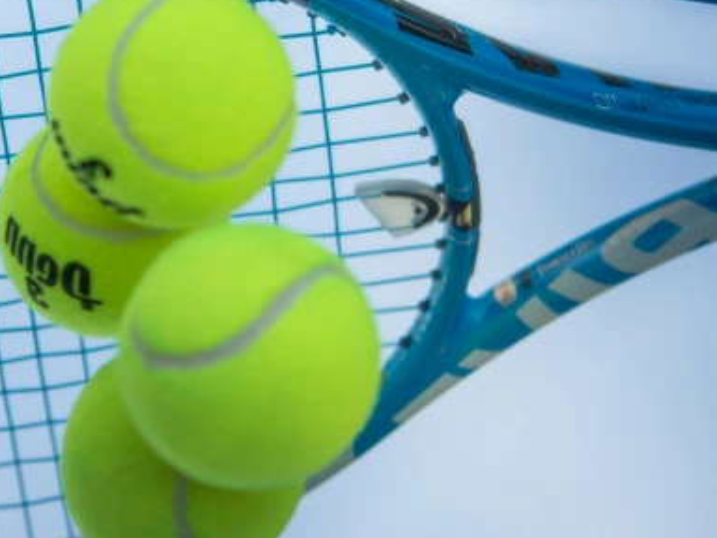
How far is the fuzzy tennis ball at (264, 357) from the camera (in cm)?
80.1
